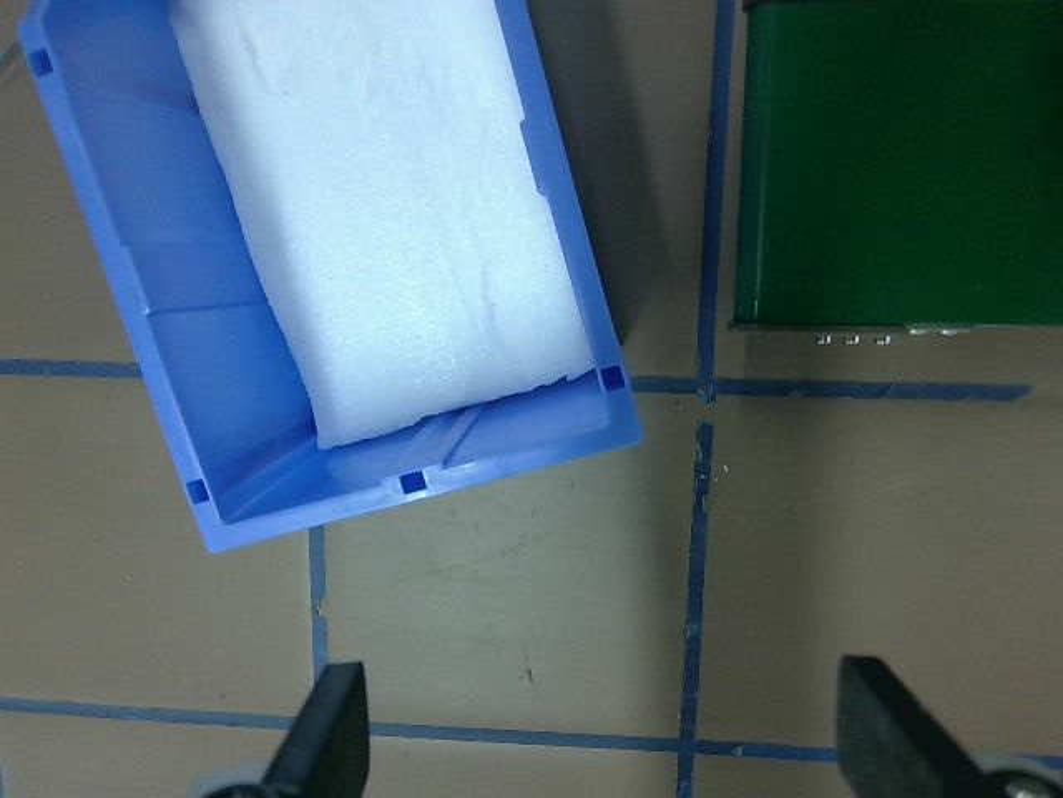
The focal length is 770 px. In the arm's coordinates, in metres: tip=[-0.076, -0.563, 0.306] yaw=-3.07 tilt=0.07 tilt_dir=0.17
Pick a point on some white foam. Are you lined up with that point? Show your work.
White foam: at (362, 117)
Spot straight below the gripper: (594, 435)
Error right in the picture: about -0.121 m
Error up in the picture: about 0.181 m
Picture right, in the arm's axes = (cos(yaw), sin(yaw)) = (cos(-3.07), sin(-3.07)) = (-0.997, -0.072)
Picture up, in the arm's axes = (-sin(yaw), cos(yaw)) = (0.072, -0.997)
Move = error right * picture right + error up * picture up = -0.121 * (-0.997, -0.072) + 0.181 * (0.072, -0.997) = (0.134, -0.172) m
New position = tip + move = (-0.076, -0.563) + (0.134, -0.172) = (0.058, -0.735) m
Distance to move = sqrt(0.134^2 + (-0.172)^2) = 0.218 m
Lined up (within 0.02 m)? 0.218 >= 0.02, so no
